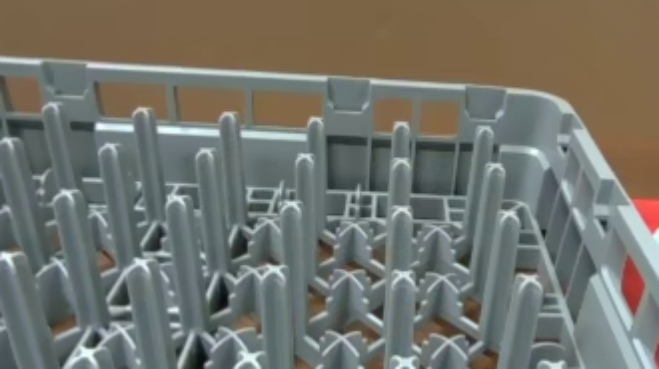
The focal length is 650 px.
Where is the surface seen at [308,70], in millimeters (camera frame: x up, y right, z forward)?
(103, -16, 607)

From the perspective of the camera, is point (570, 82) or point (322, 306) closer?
point (322, 306)

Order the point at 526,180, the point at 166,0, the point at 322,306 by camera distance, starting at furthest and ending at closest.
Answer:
the point at 166,0 > the point at 526,180 > the point at 322,306

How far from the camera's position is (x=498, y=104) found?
436 millimetres

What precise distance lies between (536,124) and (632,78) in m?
0.236

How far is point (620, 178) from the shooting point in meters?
0.516

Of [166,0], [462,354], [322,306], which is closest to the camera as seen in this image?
[462,354]

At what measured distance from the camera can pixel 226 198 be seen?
1.444 ft

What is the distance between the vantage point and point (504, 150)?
0.433m

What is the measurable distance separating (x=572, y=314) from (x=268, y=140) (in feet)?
0.776

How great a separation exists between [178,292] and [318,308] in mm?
77

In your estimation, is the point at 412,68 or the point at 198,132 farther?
the point at 412,68

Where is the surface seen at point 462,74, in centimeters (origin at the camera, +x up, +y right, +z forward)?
(10.2, 12.5, 59.7)

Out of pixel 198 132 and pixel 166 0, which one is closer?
pixel 198 132

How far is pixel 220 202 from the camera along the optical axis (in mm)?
385

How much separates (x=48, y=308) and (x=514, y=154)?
0.948ft

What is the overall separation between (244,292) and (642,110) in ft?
1.459

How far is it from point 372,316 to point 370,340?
0.013 metres

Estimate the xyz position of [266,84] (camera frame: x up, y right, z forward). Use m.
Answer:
(0.066, -0.039, 0.444)

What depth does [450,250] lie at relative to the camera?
0.393m

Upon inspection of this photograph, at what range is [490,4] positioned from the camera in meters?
0.566

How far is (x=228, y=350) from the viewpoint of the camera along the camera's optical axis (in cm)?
32.0

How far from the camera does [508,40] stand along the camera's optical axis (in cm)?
58.0
